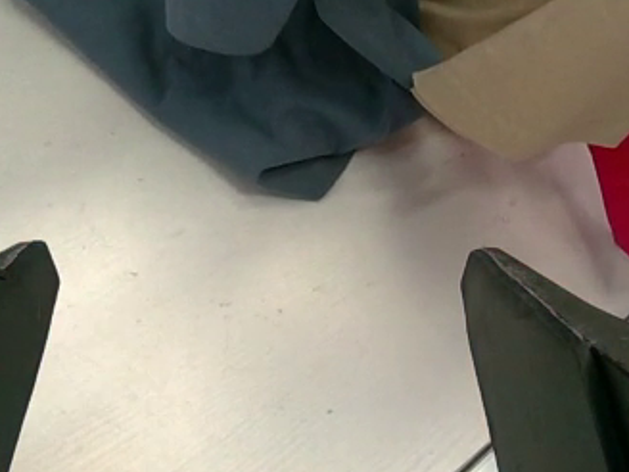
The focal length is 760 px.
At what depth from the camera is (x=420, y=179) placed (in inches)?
20.80

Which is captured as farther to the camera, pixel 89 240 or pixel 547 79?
pixel 89 240

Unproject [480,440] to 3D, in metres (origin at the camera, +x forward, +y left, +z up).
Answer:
(0.459, -0.098, -0.120)

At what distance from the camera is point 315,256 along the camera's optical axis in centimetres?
48.3

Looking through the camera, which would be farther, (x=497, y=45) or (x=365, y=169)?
(x=365, y=169)

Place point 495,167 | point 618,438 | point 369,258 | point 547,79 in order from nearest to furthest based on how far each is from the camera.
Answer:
point 618,438 → point 547,79 → point 369,258 → point 495,167

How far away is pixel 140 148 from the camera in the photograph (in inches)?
19.06

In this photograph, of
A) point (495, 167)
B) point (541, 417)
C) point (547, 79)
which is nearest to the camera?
point (541, 417)

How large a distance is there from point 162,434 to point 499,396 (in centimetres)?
31.7

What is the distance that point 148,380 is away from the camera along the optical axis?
0.42 metres

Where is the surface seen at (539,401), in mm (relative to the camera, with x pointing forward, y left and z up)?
(109, -32, -23)

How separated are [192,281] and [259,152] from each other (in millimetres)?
91

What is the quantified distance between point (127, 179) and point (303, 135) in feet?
0.38

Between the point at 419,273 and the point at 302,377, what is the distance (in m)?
0.11

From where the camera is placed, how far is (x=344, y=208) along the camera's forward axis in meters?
0.50

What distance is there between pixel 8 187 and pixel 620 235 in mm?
389

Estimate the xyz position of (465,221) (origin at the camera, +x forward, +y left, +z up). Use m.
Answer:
(0.522, -0.103, 0.010)

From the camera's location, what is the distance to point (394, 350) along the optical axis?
18.50 inches

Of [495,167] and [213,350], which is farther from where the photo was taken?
[495,167]

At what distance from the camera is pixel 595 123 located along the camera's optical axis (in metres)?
0.41

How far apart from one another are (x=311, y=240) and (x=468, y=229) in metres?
0.11

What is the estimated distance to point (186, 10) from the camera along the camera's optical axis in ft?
1.30

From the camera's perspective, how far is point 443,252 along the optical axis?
50.8cm
